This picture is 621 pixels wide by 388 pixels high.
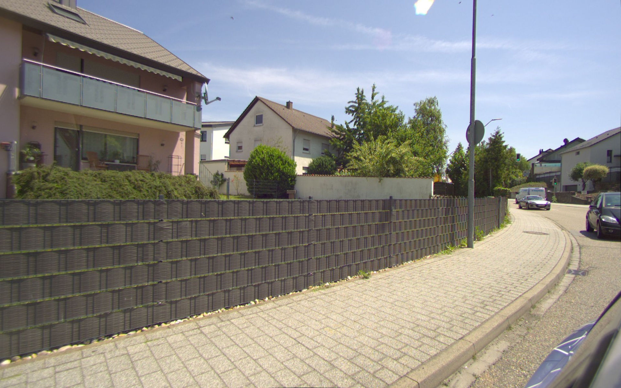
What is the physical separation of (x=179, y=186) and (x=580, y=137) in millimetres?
84780

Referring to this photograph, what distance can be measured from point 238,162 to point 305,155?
277 inches

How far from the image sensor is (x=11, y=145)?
441 inches

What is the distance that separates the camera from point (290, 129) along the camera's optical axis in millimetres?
31469

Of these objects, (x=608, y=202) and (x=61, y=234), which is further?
(x=608, y=202)

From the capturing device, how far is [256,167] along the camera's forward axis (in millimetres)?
22493

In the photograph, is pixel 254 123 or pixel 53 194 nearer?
pixel 53 194

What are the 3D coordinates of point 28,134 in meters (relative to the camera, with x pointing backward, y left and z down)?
(-12.73, 11.01, -2.14)

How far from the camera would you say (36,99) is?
38.2 ft

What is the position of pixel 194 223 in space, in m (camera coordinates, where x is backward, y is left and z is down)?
(-3.45, 1.20, 0.35)

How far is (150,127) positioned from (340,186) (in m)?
11.4

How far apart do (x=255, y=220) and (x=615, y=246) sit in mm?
10825

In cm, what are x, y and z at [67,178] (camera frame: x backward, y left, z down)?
(-1119, 831, -39)

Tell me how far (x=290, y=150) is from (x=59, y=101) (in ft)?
68.7

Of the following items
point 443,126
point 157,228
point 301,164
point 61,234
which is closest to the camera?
point 61,234

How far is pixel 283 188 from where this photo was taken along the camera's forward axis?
22.6 meters

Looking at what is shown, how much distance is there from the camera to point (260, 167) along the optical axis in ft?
72.2

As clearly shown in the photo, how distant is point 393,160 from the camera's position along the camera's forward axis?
18.7 meters

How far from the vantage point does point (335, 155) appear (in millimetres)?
37513

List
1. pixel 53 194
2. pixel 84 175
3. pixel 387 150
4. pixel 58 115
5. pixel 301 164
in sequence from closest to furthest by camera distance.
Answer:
pixel 53 194 → pixel 84 175 → pixel 58 115 → pixel 387 150 → pixel 301 164

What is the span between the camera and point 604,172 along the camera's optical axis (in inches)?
1470

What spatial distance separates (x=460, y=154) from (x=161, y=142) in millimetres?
23751

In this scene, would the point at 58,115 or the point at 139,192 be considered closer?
the point at 139,192
